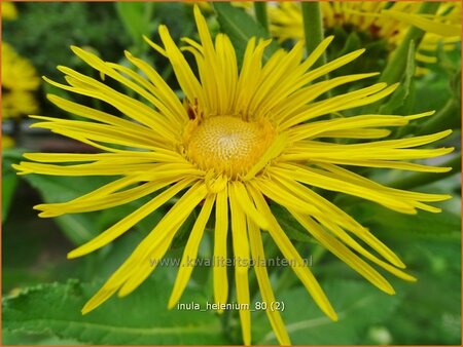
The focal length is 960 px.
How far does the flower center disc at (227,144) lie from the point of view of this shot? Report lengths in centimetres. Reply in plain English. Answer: The distance from the camera to the flower center disc at (227,144) is 23.7 centimetres.
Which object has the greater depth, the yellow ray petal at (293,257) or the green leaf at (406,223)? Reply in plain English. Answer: Comparing how far the yellow ray petal at (293,257) and the green leaf at (406,223) are from the camera, the farther is the green leaf.
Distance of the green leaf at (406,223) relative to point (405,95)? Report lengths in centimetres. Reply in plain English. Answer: Between point (405,95) and the green leaf at (406,223), the distance is 5.7 centimetres.
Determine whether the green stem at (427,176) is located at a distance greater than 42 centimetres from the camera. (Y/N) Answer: N
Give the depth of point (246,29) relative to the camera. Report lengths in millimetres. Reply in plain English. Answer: Looking through the camera, point (246,29) is about 245 millimetres away.
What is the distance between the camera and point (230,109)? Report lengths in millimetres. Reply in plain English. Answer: The depth of point (230,109) is 242 millimetres.
